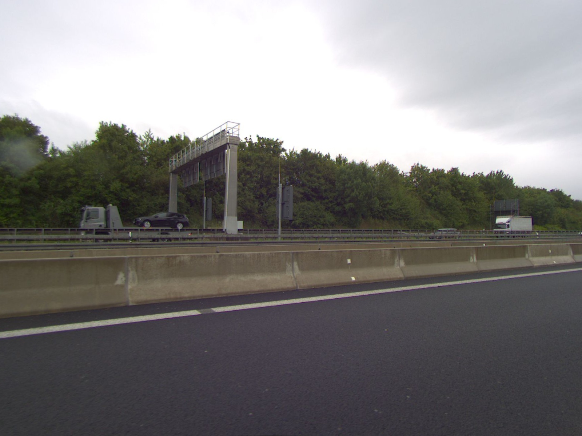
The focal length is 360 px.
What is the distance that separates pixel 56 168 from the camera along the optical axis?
3642cm

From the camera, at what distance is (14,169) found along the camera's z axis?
107ft

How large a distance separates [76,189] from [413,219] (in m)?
54.3

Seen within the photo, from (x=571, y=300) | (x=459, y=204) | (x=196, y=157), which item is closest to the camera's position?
(x=571, y=300)

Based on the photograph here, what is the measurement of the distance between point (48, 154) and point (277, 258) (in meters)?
43.4

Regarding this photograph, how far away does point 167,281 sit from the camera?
6515mm

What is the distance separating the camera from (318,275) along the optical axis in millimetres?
8383

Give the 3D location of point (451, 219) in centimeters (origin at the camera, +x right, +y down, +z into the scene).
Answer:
(3169, 30, 7273)

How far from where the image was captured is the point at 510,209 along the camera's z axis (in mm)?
78796

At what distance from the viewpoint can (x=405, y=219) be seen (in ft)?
218

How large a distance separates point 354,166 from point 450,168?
115ft

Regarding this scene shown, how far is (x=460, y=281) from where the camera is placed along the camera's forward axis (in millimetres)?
9259

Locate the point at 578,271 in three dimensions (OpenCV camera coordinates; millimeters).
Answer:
(9223, 1648, 11955)

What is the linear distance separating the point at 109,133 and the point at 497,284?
140 feet

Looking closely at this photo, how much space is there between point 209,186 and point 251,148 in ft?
27.2

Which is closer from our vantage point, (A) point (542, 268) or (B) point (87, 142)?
(A) point (542, 268)

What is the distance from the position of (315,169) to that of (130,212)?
35.0m

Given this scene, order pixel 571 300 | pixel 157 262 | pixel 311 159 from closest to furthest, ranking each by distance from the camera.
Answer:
pixel 157 262 → pixel 571 300 → pixel 311 159

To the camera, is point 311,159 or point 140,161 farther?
point 311,159

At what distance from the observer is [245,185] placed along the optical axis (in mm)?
48701

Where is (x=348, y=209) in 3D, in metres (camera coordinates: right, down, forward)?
(9.05, -1.37, 57.35)

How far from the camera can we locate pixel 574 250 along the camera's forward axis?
637 inches

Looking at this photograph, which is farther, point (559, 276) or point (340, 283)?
point (559, 276)
